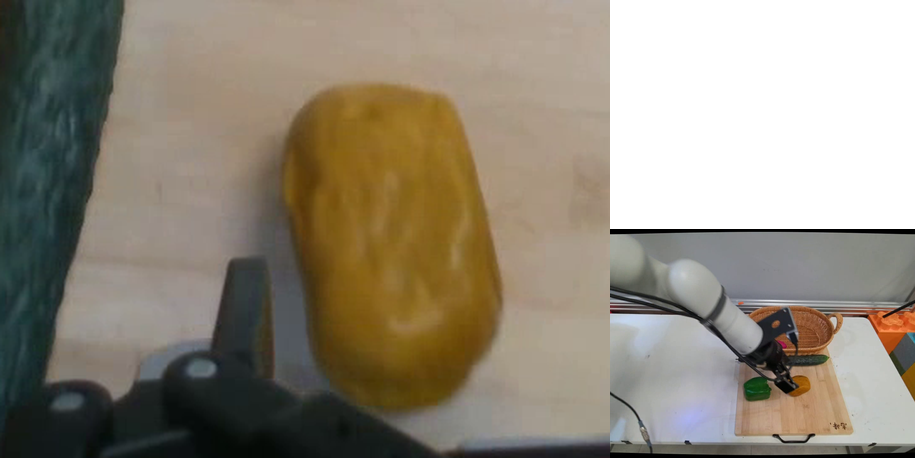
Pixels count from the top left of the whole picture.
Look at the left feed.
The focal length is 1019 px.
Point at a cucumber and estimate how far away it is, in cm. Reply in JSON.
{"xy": [29, 192], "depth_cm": 29.0}
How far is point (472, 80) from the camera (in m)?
0.337
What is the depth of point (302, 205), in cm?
28.8
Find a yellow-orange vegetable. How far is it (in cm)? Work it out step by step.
Position in the image: (389, 237)
Endpoints: (361, 85), (426, 408)
Apparent size = sqrt((426 - 361)^2 + (408 - 85)^2) = 329 px
Actual size ≈ 9.3 cm
Depth = focal length * actual size / apparent size = 1019 * 9.3 / 329 = 28.8 cm
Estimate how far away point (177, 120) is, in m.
0.335
